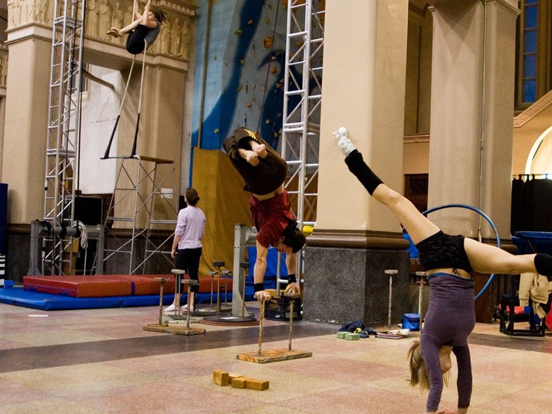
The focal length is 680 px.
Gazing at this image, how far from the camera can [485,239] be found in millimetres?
12597

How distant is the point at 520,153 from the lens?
78.1 feet

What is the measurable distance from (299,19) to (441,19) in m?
7.22

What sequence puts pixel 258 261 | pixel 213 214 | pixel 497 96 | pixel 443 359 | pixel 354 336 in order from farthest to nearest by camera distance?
pixel 213 214, pixel 497 96, pixel 354 336, pixel 258 261, pixel 443 359

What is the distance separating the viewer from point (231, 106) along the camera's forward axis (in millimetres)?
19052

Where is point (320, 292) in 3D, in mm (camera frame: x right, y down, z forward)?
(698, 1330, 10594)

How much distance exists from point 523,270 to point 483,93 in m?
9.06

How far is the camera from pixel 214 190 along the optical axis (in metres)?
16.9

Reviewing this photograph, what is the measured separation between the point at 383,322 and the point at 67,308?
18.5ft

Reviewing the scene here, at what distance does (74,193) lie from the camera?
16344mm

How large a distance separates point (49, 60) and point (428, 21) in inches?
659

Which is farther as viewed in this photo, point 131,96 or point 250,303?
point 131,96

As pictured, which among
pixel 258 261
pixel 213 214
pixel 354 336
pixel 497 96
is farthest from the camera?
pixel 213 214

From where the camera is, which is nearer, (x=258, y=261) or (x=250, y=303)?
(x=258, y=261)

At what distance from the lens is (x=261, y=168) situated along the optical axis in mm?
6958

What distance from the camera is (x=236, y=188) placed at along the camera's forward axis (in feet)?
57.3

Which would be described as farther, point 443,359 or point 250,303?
point 250,303

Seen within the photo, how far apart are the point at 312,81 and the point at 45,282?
9.47m

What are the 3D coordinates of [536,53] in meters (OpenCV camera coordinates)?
(9.84, -5.79, 25.46)

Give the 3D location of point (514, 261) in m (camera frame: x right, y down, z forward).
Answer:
(1.61, 0.37, 4.58)

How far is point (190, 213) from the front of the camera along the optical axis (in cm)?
1129

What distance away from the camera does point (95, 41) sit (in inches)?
721

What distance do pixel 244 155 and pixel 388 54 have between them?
15.7 feet
